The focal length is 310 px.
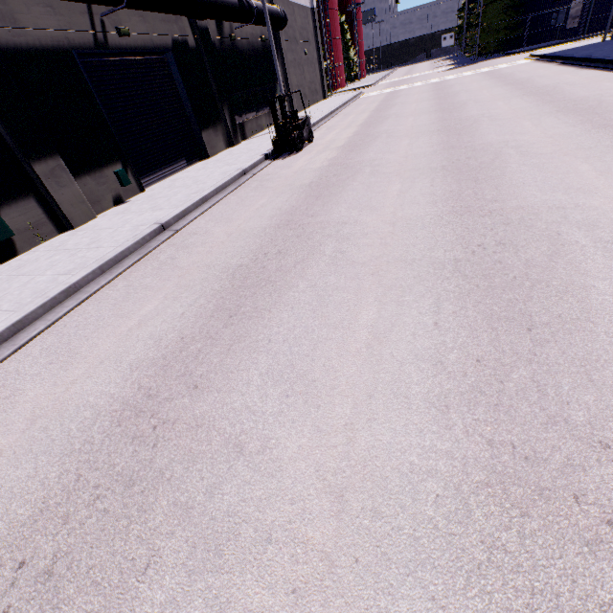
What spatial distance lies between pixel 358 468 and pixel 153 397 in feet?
8.17

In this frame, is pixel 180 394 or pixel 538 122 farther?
pixel 538 122

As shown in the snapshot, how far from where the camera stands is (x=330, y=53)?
4359cm

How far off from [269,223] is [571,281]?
5.76m

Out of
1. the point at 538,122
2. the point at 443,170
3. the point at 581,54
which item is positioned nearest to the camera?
the point at 443,170

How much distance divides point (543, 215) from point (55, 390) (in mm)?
7808

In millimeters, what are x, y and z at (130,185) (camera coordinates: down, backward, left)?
(-4645, -11750, 6738)

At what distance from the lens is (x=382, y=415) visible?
2.84 meters

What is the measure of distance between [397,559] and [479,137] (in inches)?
458

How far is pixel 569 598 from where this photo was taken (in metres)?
1.73

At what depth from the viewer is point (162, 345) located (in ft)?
14.3

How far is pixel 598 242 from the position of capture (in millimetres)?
4246

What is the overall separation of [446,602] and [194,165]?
17213mm

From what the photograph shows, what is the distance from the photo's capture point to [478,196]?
623cm

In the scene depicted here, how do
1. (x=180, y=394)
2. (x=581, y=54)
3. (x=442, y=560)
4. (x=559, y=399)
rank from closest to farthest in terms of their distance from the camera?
(x=442, y=560), (x=559, y=399), (x=180, y=394), (x=581, y=54)

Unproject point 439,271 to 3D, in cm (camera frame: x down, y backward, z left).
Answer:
(-51, -445, -193)

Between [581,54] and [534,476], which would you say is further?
[581,54]

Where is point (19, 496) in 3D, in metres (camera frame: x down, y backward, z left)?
(1.81, -2.91, 2.73)

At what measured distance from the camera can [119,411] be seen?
3.53 m

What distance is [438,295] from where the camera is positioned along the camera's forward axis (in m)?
4.03

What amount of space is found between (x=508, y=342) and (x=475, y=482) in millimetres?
1577

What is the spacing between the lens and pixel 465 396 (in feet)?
9.26

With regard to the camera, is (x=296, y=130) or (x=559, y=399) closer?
(x=559, y=399)
